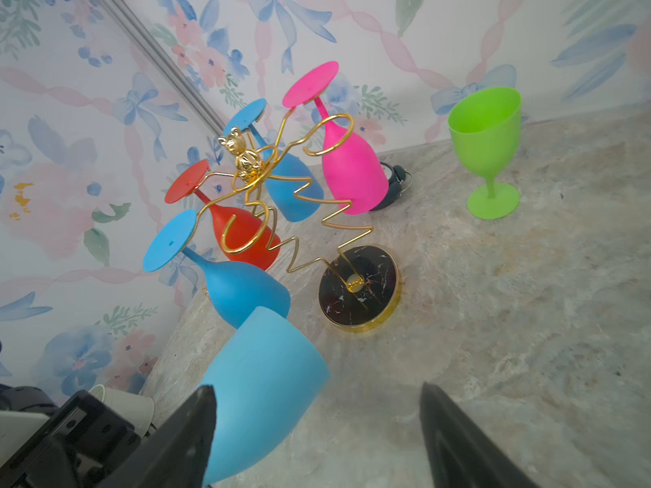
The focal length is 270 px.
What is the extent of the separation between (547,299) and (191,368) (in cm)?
67.3

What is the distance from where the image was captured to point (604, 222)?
0.374 m

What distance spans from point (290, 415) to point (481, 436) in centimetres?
16.1

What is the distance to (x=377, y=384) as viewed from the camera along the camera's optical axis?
15.88 inches

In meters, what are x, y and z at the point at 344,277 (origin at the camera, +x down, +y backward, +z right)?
(0.059, -0.511, 0.032)

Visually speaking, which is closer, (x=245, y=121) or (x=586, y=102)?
(x=245, y=121)

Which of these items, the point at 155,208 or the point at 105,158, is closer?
the point at 105,158

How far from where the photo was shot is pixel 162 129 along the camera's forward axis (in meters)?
0.745

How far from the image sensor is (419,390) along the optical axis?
1.225 feet

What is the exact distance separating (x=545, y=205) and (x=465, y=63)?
10.68 inches

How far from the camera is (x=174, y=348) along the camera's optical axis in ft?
2.243

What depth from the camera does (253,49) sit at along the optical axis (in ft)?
2.057

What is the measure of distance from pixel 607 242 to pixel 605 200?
6.5 centimetres

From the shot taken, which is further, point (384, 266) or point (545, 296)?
point (384, 266)

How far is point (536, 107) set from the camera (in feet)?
1.679

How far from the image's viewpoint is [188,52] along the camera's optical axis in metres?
0.693

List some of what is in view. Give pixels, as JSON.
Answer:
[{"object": "green glass", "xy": [486, 140]}, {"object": "light-blue wine glass", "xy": [260, 388]}, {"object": "gold wire wine glass rack", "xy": [243, 162]}]

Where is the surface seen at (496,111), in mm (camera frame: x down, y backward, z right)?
(-169, -380, 233)
